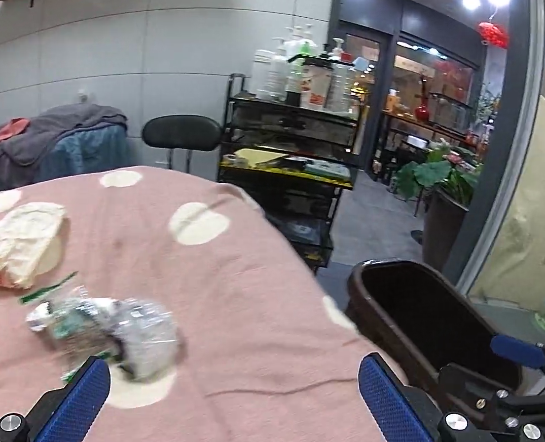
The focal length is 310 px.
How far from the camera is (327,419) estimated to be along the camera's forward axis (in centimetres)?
15.1

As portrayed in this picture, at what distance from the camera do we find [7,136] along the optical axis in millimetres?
632

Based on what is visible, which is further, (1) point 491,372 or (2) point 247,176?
(2) point 247,176

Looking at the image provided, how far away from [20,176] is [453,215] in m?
2.149

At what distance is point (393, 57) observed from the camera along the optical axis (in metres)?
3.701

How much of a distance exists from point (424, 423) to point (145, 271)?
279 mm

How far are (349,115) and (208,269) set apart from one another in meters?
0.646

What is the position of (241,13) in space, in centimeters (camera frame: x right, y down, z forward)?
(-9.5, -84.7, 105.1)

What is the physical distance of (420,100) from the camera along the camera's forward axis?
392.4 centimetres

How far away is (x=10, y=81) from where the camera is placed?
109.8cm

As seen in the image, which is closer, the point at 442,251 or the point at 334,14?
the point at 334,14

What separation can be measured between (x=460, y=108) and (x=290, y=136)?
14.166 feet

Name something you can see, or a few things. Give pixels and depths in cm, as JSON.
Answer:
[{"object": "pink spotted blanket", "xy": [234, 315], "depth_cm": 24.2}]

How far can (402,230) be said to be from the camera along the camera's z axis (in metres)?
2.719

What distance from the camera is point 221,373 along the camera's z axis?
0.188 metres

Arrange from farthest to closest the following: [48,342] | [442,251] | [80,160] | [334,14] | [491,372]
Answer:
[442,251]
[334,14]
[80,160]
[491,372]
[48,342]

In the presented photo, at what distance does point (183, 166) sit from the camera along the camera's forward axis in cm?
120.0

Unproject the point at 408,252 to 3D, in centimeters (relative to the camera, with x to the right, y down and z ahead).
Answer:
(109.5, 22.0, 232.2)
